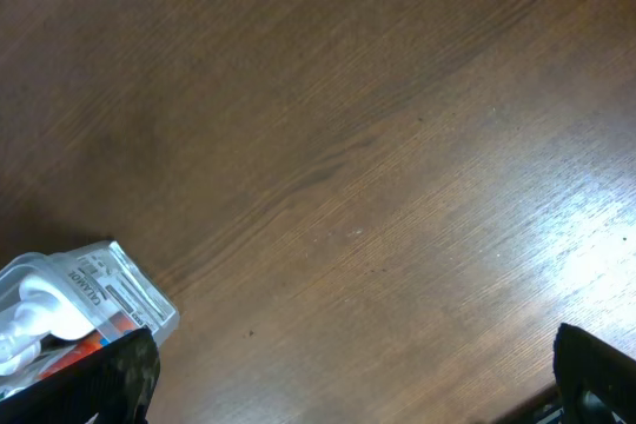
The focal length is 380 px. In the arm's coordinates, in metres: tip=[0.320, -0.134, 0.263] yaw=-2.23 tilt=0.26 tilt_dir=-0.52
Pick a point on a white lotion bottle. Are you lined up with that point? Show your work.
White lotion bottle: at (6, 337)
Spot straight below the gripper: (354, 199)
Error right in the picture ≈ -0.240 m
Error up in the picture ≈ -0.081 m
Picture right, in the arm's axes = (cos(yaw), sin(yaw)) = (cos(-2.23), sin(-2.23)) = (-0.612, -0.790)
Picture up, in the arm's axes = (-sin(yaw), cos(yaw)) = (0.790, -0.612)
Move = error right * picture right + error up * picture up = -0.240 * (-0.612, -0.790) + (-0.081) * (0.790, -0.612) = (0.083, 0.239) m
New position = tip + move = (0.320, -0.134) + (0.083, 0.239) = (0.403, 0.105) m
Distance to move = sqrt(0.083^2 + 0.239^2) = 0.253 m
Lined up (within 0.02 m)? 0.253 >= 0.02, so no
